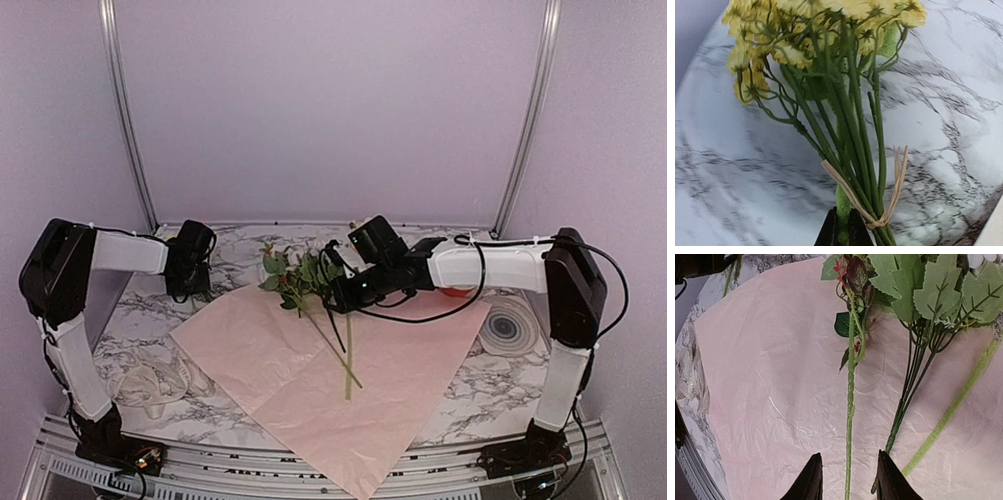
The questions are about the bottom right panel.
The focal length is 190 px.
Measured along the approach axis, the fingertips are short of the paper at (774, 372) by 14.0 cm.
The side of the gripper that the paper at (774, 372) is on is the left.
